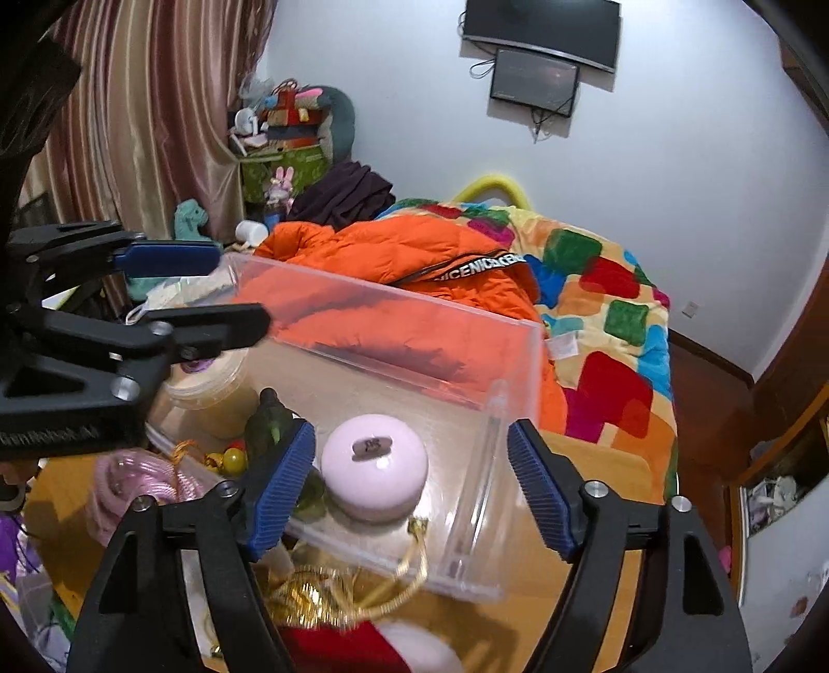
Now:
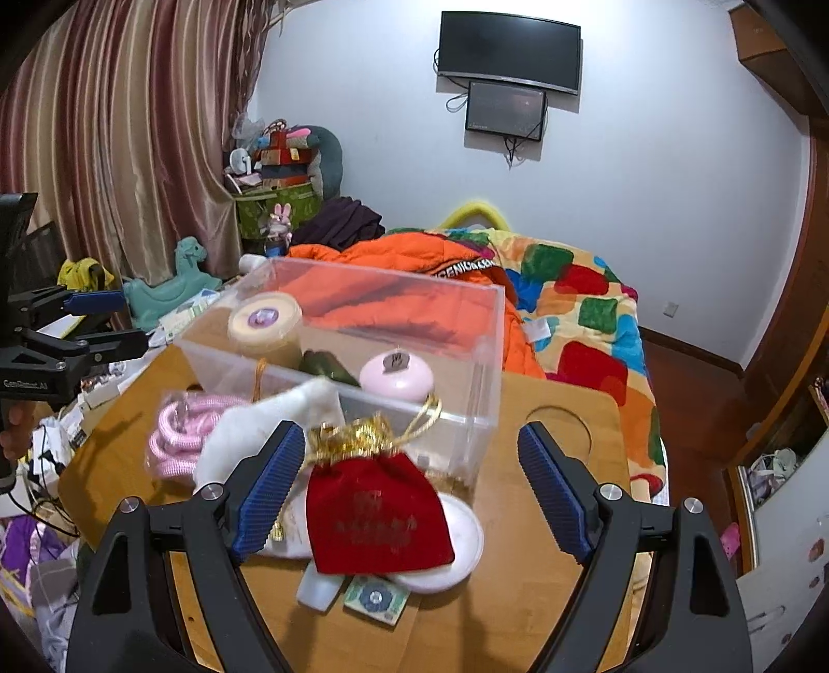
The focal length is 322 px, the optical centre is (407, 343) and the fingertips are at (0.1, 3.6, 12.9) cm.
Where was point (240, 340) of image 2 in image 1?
[175, 393]
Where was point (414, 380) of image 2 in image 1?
[397, 469]
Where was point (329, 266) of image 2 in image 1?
[303, 270]
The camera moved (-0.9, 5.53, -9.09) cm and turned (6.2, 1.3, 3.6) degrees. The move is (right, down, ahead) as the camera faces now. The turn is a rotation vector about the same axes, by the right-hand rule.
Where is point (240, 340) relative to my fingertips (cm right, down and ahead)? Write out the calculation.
Match in image 1: (175, 393)
Lens distortion: too large to triangulate
Depth ≈ 23.5 cm
Right of the camera ≈ -13.6 cm
Down from the camera ≈ -0.3 cm
Offset = (right, down, depth) − fingertips = (-13.6, -0.3, 23.5) − (0.1, 3.6, 12.9) = (-13.7, -3.9, 10.6) cm
Between the fingers? no
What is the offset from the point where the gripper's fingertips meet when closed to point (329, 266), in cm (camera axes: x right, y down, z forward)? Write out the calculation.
Match in image 1: (303, 270)
Lens distortion: small
Without the rotation = (303, 270) rotated by (-6.2, -1.3, -3.6) degrees = (293, 312)
Disparity in y = 312 − 266 = 46 px
Pixels from centre = 312 − 343 = -31 px
Depth = (focal length × move down − pixels from centre × move ahead) / disparity = (322 × 5.53 − (-31) × (-9.09)) / 46 = (1780.66 − 281.79) / 46 = 1498.87 / 46 = 32.6 cm
Right of the camera ≈ -8.3 cm
Down from the camera ≈ -8.2 cm
Offset = (right, down, depth) − fingertips = (-8.3, -8.2, 32.6) − (0.1, 3.6, 12.9) = (-8.4, -11.8, 19.7) cm
Between the fingers? no
